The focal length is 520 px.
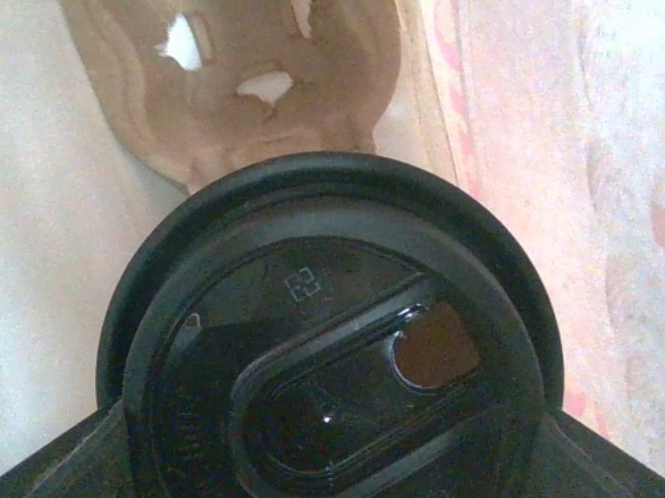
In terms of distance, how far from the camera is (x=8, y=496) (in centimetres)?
6.0

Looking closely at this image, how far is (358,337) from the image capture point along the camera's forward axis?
0.281 ft

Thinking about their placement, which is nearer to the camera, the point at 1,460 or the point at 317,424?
the point at 317,424

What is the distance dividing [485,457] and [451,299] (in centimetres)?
2.4

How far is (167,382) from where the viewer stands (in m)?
0.09

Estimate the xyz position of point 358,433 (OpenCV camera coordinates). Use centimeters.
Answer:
(0.5, 3.2, 9.1)

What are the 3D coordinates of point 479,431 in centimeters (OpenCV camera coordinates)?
(2.2, 2.7, 7.8)

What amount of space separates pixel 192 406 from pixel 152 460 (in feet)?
0.07

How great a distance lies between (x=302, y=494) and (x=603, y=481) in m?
0.05

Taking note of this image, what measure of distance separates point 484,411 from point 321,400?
28 millimetres

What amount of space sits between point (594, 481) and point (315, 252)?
5.0 cm

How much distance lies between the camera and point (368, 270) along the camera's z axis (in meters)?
0.09

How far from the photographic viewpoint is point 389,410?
90 mm

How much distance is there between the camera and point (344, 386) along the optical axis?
89mm

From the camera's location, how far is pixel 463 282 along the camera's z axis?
0.272ft

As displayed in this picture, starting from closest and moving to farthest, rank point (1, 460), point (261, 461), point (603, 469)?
1. point (603, 469)
2. point (261, 461)
3. point (1, 460)

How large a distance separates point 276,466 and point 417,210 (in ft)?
0.17

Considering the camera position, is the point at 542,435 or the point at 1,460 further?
the point at 1,460

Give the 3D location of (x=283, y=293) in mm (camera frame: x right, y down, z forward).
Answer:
(-8, 7, 86)

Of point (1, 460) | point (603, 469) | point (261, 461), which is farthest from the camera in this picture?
point (1, 460)

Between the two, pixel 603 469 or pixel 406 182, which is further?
pixel 406 182

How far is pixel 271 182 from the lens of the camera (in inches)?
3.56

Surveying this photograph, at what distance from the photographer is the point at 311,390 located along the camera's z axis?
8.9 cm
